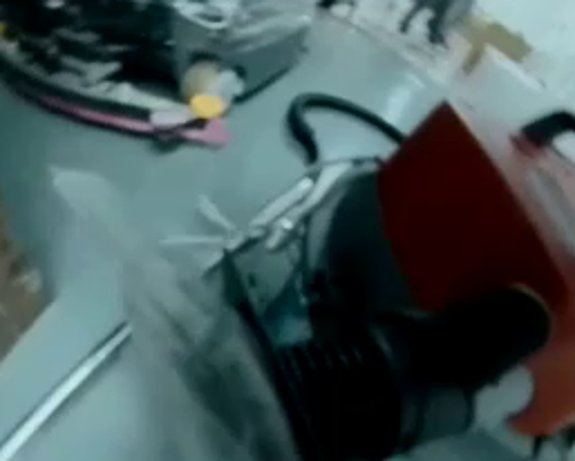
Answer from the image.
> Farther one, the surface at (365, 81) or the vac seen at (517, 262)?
The surface at (365, 81), it's more distant.
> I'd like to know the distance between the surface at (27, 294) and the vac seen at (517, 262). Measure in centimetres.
Around 51.3 cm, point to point.
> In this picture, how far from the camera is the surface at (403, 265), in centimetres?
Looks like 16.3 cm.
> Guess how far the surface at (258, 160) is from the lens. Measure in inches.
30.5 in or so.
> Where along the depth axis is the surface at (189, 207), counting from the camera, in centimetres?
Roughly 63.2 cm from the viewpoint.
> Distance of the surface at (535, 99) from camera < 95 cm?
No
